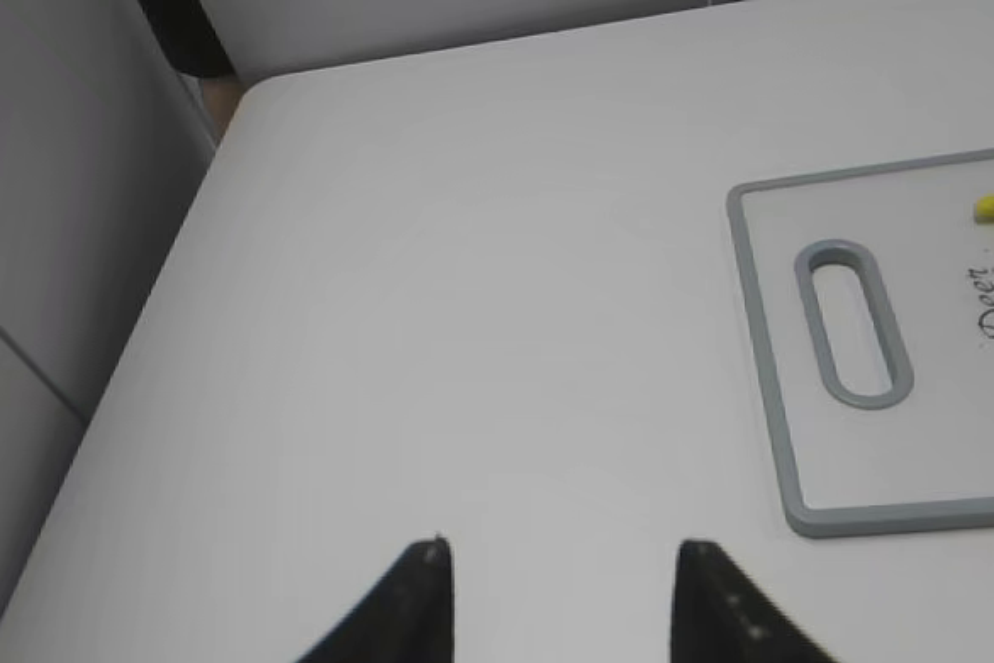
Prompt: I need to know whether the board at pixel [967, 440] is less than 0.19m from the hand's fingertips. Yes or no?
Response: No.

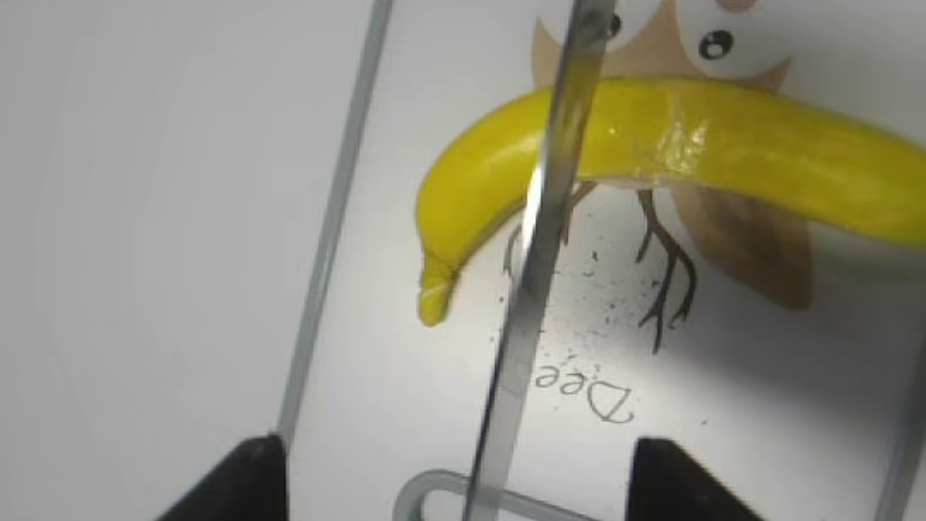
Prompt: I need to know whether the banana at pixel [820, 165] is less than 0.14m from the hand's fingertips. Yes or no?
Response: No.

